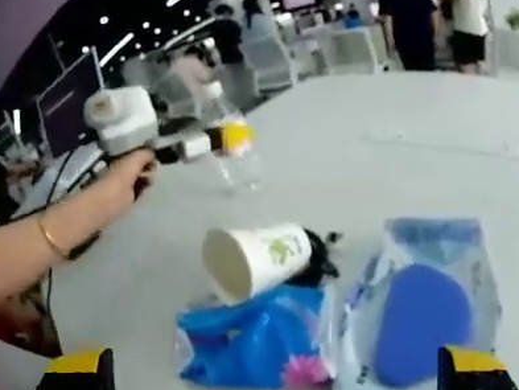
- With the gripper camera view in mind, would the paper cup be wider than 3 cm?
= yes
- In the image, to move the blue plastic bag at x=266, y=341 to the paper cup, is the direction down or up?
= up
